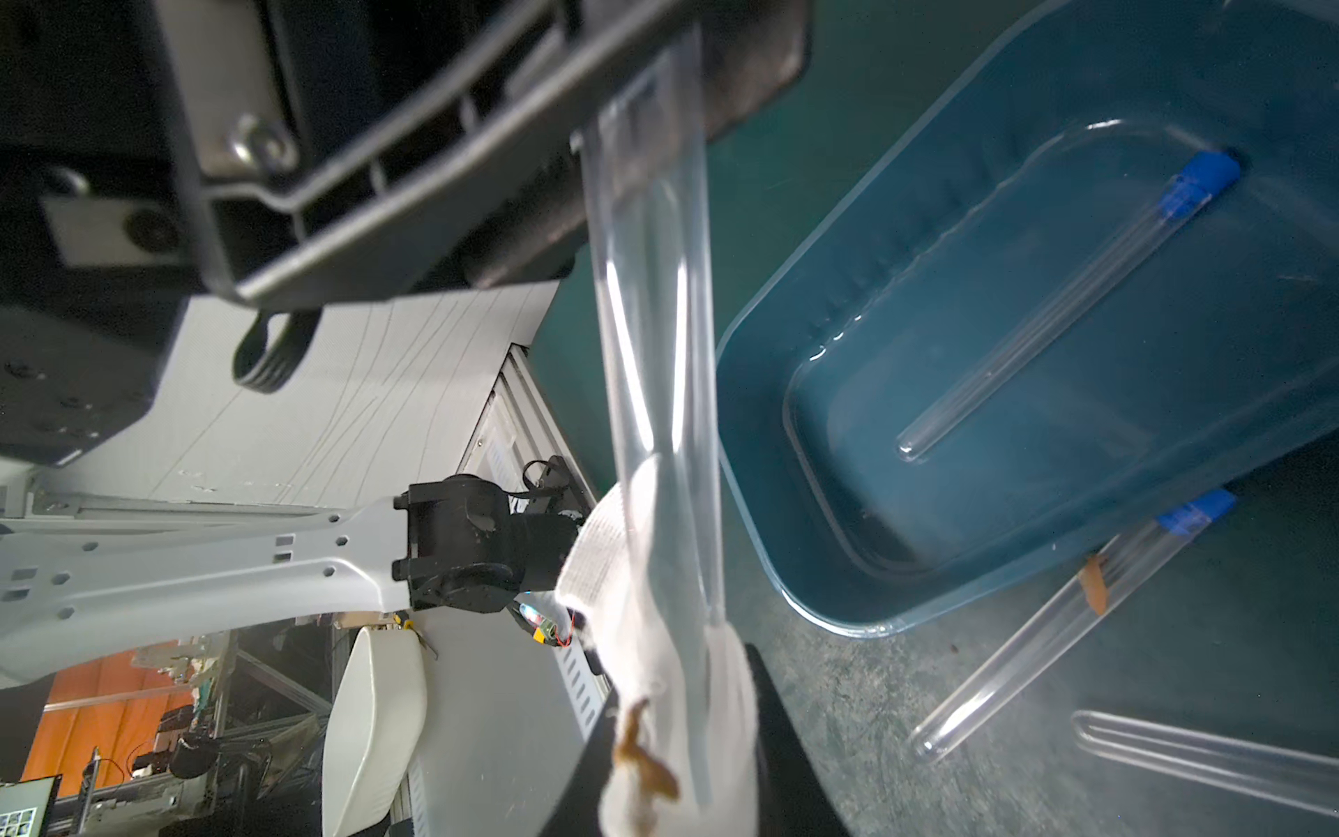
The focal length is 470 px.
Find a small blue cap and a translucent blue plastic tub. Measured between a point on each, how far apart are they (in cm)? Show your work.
Small blue cap: at (1200, 179), depth ≈ 18.1 cm
Translucent blue plastic tub: at (754, 377), depth ≈ 27.5 cm
Difference in the image plane ≈ 17.2 cm
Depth difference = 27.5 - 18.1 = 9.4 cm
Distance = √(difference in the image plane² + depth difference²) = √(17.2² + 9.4²) = 19.6 cm
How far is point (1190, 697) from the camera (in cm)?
16.6
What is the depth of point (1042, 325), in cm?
21.5
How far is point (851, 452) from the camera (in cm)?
26.5
